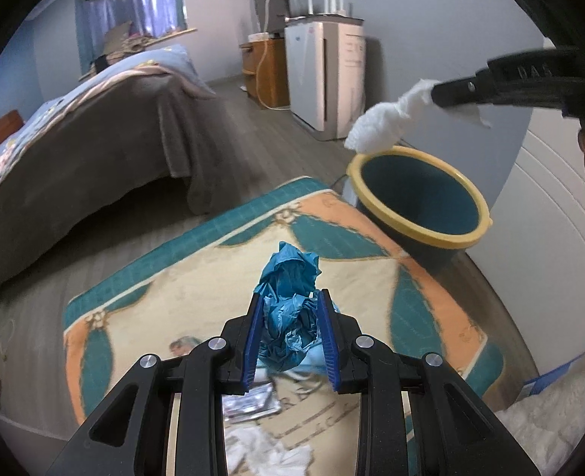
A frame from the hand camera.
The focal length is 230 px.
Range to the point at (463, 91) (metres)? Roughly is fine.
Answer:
0.10 metres
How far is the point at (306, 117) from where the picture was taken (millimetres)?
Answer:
1040 millimetres
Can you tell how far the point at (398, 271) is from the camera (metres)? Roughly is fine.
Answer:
0.26 metres
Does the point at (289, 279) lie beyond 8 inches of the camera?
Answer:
No
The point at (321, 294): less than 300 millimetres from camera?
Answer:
Yes
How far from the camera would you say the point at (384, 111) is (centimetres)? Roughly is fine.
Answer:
16 centimetres
